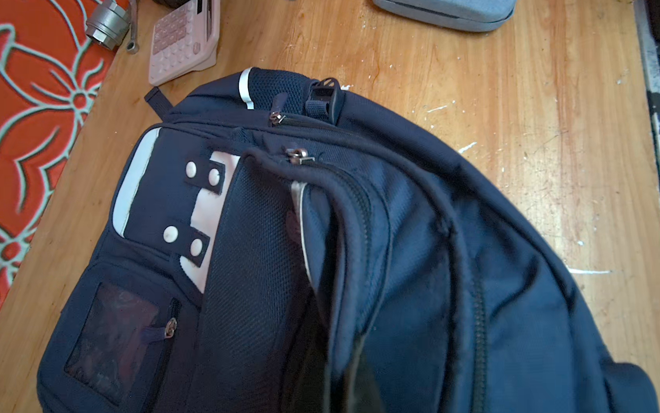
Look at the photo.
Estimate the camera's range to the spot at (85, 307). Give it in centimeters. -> 27.0 centimeters
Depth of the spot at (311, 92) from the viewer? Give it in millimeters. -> 217 millimeters
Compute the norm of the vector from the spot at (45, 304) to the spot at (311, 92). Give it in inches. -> 16.9 inches
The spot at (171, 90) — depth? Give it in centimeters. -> 38.8 centimeters
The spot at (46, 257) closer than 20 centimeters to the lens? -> no
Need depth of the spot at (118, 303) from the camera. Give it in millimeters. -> 263 millimeters
